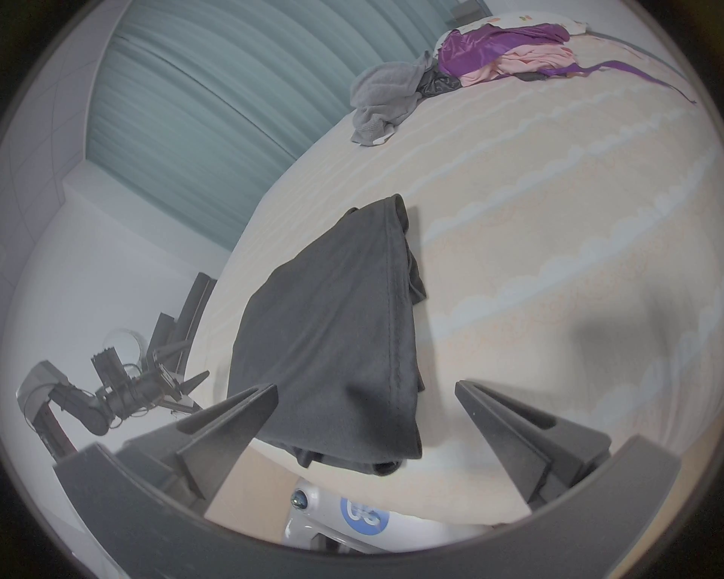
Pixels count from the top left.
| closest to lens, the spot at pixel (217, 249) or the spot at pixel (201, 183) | spot at pixel (201, 183) |
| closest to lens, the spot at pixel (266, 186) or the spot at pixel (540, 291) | spot at pixel (540, 291) |
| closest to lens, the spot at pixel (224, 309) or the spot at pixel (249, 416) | spot at pixel (249, 416) |
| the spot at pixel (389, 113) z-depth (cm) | 30.2 |
